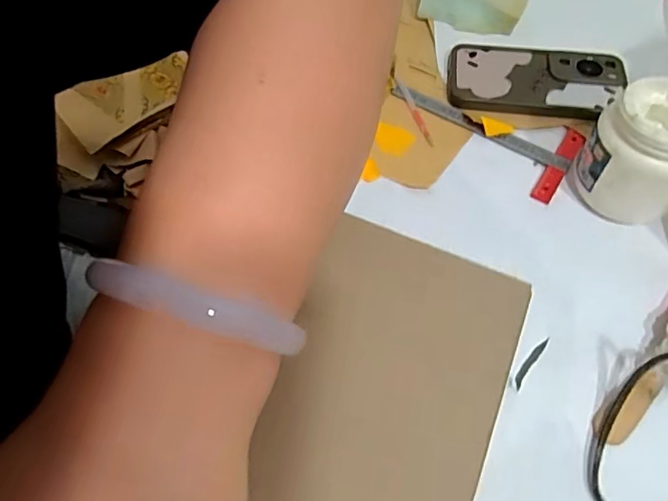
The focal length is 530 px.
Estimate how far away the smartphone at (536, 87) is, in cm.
50.1
